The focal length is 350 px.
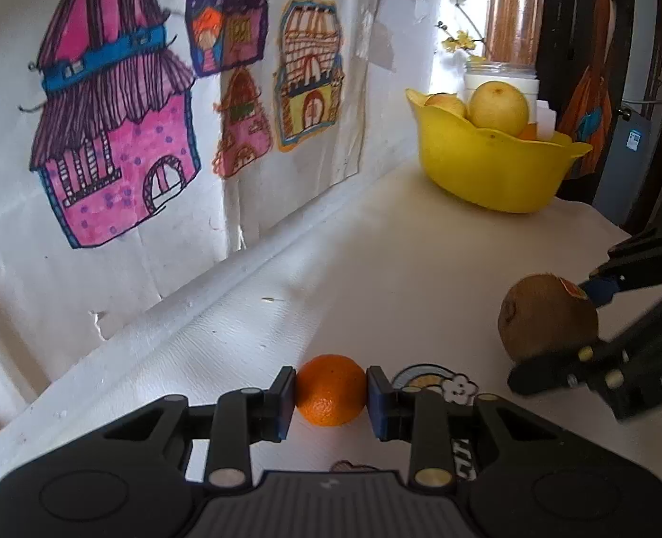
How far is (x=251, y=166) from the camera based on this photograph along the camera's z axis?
7.59 inches

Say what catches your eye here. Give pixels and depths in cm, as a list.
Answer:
- white counter (422, 265): 26.3 cm

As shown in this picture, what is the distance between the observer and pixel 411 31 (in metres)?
0.325

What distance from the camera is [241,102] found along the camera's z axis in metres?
0.167

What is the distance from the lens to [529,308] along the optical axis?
0.153 metres

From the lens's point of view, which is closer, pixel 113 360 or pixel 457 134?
pixel 113 360

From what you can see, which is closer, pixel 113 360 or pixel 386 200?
pixel 113 360

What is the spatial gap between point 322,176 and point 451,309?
142 mm

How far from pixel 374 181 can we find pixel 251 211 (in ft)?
0.666

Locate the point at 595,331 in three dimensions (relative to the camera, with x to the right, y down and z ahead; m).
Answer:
(0.136, 0.030, 0.141)

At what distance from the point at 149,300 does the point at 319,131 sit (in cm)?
16.6

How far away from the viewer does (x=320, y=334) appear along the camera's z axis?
20.0 cm

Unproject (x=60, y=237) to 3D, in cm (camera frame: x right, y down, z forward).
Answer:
(-10.6, -1.4, 10.8)

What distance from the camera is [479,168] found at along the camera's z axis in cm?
30.7

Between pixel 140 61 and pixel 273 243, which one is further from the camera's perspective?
pixel 273 243

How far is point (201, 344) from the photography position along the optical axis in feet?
0.598

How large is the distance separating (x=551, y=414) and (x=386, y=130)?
31.8 centimetres

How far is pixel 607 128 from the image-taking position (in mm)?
888
